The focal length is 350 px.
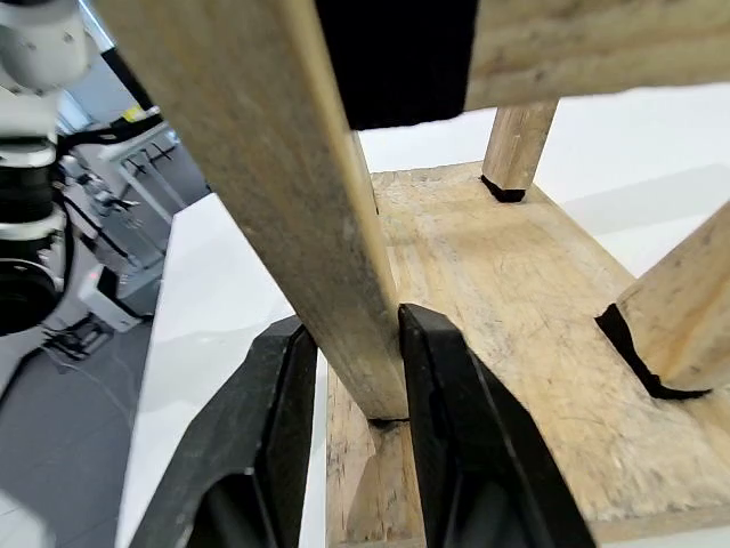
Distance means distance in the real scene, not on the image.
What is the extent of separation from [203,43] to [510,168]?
0.21 metres

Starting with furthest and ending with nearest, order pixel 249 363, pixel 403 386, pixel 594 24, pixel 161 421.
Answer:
pixel 161 421 → pixel 403 386 → pixel 249 363 → pixel 594 24

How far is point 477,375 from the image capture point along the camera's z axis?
0.213 feet

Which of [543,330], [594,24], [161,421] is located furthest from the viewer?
[161,421]

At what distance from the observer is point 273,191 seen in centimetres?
5.5

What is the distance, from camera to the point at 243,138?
50 mm

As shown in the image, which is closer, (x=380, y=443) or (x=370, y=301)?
(x=370, y=301)

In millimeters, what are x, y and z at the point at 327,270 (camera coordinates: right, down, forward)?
(-6, -5, 66)

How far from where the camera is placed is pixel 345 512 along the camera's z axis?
0.324 feet

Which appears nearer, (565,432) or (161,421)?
(565,432)

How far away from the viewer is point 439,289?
6.34 inches

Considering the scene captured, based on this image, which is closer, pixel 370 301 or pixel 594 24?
pixel 594 24

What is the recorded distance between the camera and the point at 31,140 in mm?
224

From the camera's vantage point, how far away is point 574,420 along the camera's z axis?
0.339 feet

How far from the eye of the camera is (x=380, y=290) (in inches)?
2.84

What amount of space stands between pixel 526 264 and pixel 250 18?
6.27 inches

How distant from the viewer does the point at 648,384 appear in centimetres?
10.6

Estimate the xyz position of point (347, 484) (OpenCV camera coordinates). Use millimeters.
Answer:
(-4, 56, 103)

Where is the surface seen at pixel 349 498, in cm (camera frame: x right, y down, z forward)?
(-0.3, 5.8, 10.1)

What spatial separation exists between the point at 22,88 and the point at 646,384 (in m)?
0.34

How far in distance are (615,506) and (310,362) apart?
0.09m

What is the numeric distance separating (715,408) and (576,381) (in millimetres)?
36

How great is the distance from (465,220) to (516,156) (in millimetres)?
49
